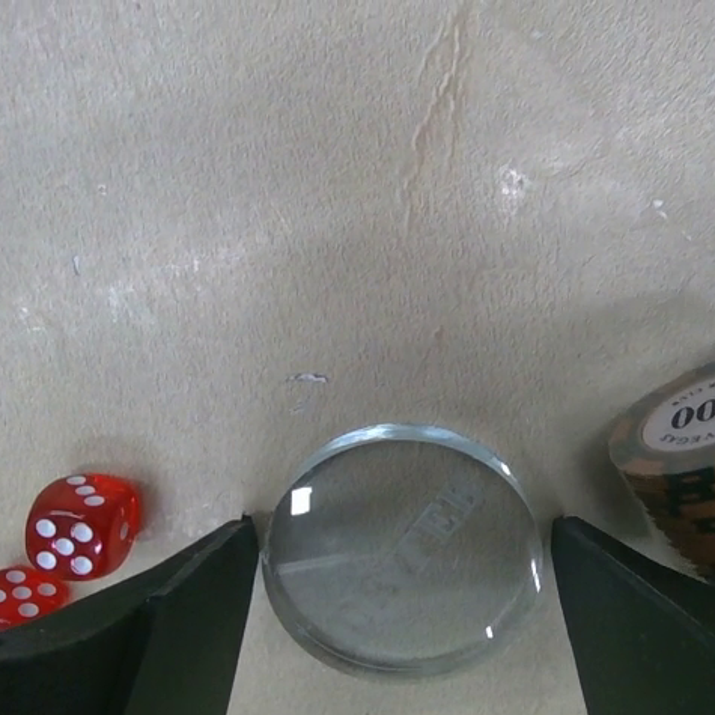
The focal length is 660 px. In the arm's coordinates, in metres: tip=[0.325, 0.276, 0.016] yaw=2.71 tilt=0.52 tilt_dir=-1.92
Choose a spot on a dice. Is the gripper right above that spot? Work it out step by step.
Dice: pixel (86, 511)
Spot straight below the gripper: (405, 520)
Error right in the picture ~ -0.066 m
Error up in the picture ~ 0.008 m
Picture right, in the arm's axes = (cos(yaw), sin(yaw)) = (cos(2.71), sin(2.71)) = (-0.908, 0.418)
Picture up, in the arm's axes = (-sin(yaw), cos(yaw)) = (-0.418, -0.908)
Move = error right * picture right + error up * picture up = -0.066 * (-0.908, 0.418) + 0.008 * (-0.418, -0.908) = (0.057, -0.035) m
New position = tip + move = (0.325, 0.276) + (0.057, -0.035) = (0.382, 0.241) m
Distance to move = sqrt(0.057**2 + (-0.035)**2) = 0.067 m
Lined up (within 0.02 m)? 0.067 >= 0.02, so no
